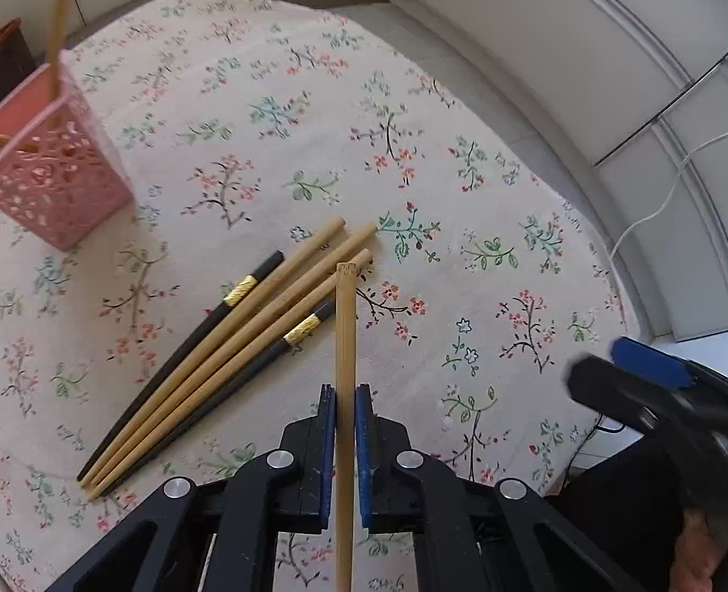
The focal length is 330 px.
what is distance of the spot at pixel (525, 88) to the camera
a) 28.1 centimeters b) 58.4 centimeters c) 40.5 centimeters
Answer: b
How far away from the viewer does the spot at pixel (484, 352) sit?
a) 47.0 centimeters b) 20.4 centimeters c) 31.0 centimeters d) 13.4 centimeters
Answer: b
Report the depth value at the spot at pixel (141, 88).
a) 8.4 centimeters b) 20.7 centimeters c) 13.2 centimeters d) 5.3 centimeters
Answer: b
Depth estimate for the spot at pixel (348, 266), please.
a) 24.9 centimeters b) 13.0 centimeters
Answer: b
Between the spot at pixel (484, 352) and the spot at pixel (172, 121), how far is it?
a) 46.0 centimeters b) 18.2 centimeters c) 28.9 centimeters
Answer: c
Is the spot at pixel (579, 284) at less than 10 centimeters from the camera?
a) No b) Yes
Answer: a
